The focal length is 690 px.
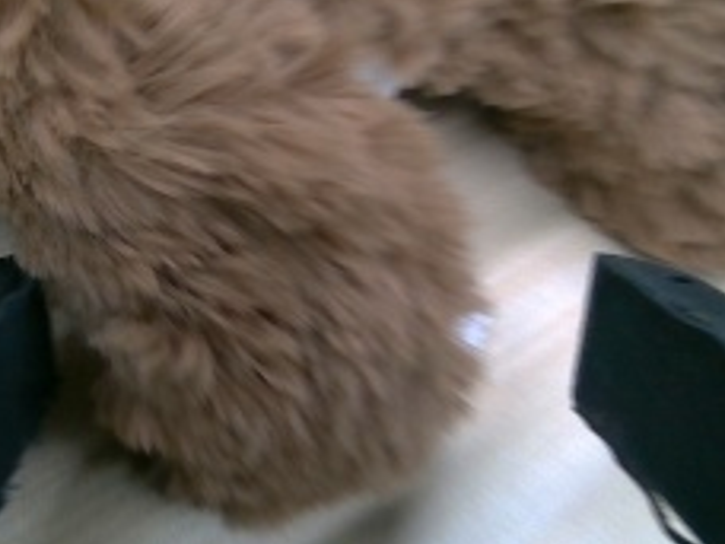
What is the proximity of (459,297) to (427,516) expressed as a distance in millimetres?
51

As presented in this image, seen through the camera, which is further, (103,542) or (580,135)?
(580,135)

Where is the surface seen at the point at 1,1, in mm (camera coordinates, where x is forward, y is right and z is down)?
(70, -40, -30)

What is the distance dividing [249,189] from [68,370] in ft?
0.149

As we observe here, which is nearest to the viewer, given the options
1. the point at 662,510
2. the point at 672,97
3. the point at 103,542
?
the point at 103,542

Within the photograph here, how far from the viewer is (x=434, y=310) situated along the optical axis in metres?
0.091

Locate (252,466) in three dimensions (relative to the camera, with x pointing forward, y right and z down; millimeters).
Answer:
(100, -16, 28)

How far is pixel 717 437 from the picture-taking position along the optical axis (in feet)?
0.254

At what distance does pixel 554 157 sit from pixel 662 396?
0.095 m

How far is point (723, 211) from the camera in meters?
0.163

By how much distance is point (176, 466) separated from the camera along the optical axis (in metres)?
0.110

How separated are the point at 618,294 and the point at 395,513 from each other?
2.21 inches

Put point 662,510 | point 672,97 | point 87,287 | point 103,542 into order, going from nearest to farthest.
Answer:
point 87,287 → point 103,542 → point 662,510 → point 672,97

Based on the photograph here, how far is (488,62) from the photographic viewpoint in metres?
0.162

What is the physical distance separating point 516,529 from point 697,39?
109 mm

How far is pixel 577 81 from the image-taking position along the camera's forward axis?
16.0cm

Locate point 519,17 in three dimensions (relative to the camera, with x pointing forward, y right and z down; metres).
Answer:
(0.159, 0.034, -0.057)

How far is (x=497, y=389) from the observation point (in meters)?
0.141

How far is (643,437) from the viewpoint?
0.088 metres

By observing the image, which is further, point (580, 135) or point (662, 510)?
point (580, 135)

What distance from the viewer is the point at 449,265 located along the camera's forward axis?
9.0cm

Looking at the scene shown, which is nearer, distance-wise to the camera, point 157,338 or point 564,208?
point 157,338

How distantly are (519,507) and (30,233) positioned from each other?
9.8 centimetres
